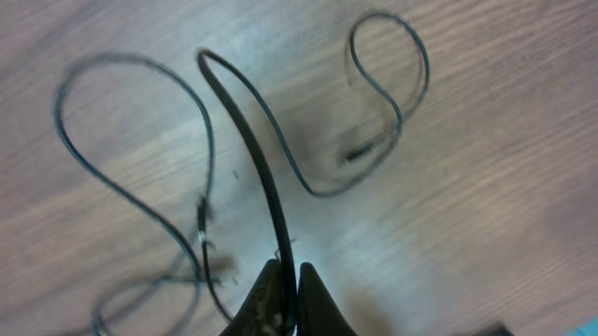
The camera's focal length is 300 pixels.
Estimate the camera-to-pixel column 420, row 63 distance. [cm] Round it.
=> Looks like 27 cm.
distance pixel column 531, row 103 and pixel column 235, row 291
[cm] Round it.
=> That's roughly 35 cm.
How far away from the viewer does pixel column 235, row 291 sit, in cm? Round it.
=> Pixel column 235, row 291 sits about 30 cm away.
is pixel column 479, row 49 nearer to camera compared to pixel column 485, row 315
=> yes
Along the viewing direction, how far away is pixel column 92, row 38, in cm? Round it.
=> It's about 24 cm away.
